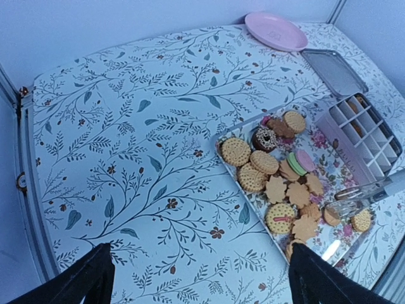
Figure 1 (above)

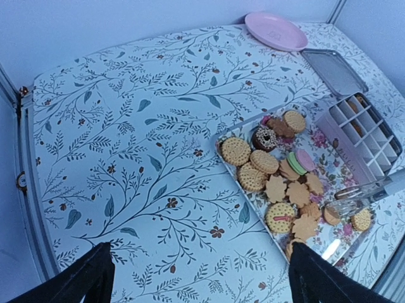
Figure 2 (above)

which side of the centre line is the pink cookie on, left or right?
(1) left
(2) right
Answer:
2
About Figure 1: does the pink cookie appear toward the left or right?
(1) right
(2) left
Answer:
1
